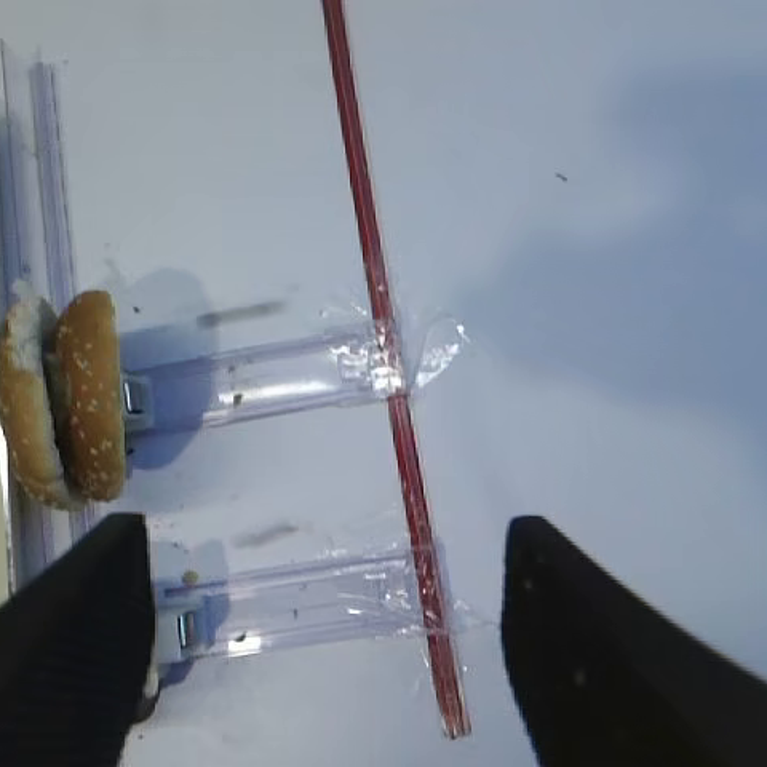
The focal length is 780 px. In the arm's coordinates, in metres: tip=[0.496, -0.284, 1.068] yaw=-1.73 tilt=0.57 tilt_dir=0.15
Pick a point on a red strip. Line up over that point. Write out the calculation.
Red strip: at (414, 499)
Going straight down, the gripper lands at: (426, 514)
Error right in the image ≈ -0.005 m
Error up in the image ≈ 0.007 m
Image right, in the arm's axes = (cos(yaw), sin(yaw)) = (cos(-1.73), sin(-1.73)) = (-0.159, -0.987)
Image up, in the arm's axes = (-sin(yaw), cos(yaw)) = (0.987, -0.159)
Move = error right * image right + error up * image up = -0.005 * (-0.159, -0.987) + 0.007 * (0.987, -0.159) = (0.008, 0.004) m
New position = tip + move = (0.496, -0.284) + (0.008, 0.004) = (0.504, -0.280) m
Length of the move = sqrt(0.008^2 + 0.004^2) = 0.009 m
Lined up to begin with (within 0.02 m)? 0.009 < 0.02, so yes
